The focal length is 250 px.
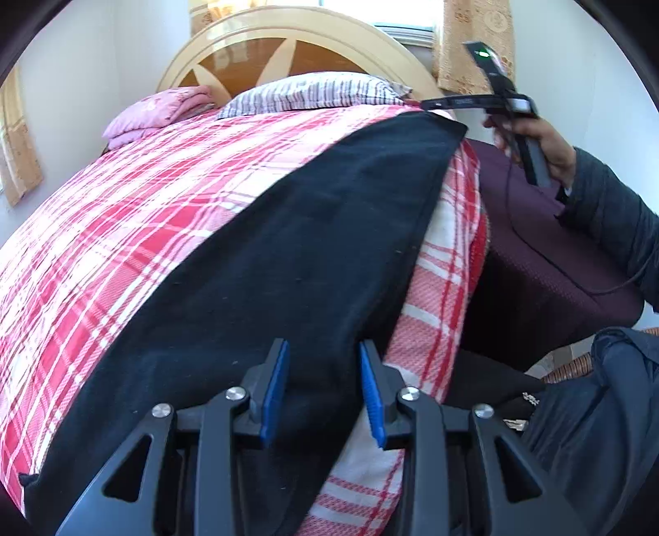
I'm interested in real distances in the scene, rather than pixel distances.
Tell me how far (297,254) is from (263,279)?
28 mm

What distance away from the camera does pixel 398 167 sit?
0.212 meters

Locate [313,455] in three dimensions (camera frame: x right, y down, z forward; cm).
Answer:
(-0.4, 8.3, 9.9)

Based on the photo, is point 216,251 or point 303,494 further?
point 216,251

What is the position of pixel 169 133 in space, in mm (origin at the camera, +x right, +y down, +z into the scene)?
(-542, -528, 665)

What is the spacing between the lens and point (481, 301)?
0.213 metres

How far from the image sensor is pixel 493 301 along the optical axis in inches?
8.07

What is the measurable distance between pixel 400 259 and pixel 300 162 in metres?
0.181

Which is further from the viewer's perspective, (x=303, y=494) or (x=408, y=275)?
(x=408, y=275)

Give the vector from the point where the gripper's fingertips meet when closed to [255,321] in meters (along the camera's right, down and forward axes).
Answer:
(-0.037, -0.012, 0.009)

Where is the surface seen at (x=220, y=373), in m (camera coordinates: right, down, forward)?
(-0.054, 0.049, 0.119)

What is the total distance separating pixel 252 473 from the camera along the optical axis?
0.290 feet

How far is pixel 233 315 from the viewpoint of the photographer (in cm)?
14.2

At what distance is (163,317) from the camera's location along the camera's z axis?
13.9 cm

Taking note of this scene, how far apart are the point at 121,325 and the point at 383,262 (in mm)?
202

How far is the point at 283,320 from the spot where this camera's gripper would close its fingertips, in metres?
0.026

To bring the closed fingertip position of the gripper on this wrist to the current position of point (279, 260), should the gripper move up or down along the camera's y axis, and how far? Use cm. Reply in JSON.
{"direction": "up", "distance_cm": 4.9}

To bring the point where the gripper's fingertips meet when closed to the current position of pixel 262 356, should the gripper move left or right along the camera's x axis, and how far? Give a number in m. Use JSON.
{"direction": "left", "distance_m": 0.031}

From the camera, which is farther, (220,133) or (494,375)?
(220,133)

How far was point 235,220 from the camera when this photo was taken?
0.626 feet

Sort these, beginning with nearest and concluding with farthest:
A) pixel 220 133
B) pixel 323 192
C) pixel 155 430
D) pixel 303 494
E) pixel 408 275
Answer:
pixel 155 430
pixel 303 494
pixel 408 275
pixel 323 192
pixel 220 133

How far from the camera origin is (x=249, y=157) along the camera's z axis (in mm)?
313

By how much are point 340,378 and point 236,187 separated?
0.726ft

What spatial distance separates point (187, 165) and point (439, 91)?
892mm

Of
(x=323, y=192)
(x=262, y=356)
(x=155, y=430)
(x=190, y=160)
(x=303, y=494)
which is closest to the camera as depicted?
(x=155, y=430)

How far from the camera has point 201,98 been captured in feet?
2.992
